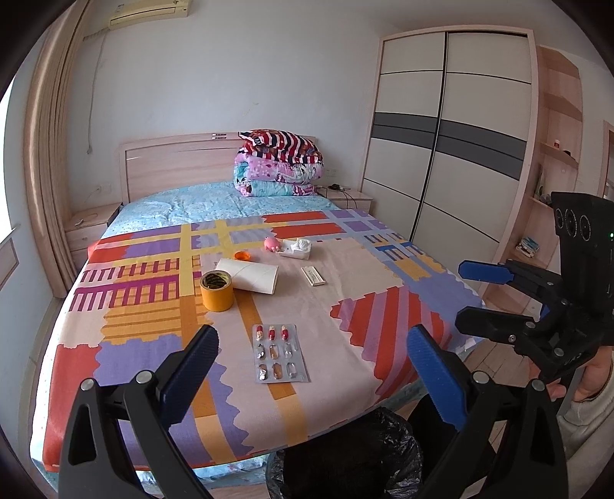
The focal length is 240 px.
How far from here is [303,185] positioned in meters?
1.810

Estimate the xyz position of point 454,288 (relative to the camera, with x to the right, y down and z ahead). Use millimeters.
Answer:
(306, 56, 444)

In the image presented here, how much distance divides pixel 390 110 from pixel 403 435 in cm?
257.1

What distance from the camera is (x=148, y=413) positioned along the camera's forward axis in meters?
0.047

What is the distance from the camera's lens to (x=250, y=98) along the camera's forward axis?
5.301ft

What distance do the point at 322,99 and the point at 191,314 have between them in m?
2.304

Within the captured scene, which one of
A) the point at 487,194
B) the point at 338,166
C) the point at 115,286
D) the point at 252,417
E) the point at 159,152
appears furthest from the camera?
the point at 338,166

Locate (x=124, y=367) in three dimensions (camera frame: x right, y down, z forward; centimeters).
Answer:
(-23.1, 12.8, 19.7)

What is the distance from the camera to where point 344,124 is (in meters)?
2.117

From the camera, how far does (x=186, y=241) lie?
459mm

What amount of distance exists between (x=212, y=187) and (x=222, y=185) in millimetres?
97

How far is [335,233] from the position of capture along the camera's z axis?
582 millimetres

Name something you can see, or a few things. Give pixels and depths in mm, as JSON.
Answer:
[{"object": "bed", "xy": [383, 291], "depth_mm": 409}]

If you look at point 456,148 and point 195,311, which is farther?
point 456,148

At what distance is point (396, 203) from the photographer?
2183 millimetres

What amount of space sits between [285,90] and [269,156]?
79.3 centimetres

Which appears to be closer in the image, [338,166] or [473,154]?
[473,154]

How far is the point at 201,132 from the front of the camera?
1587mm
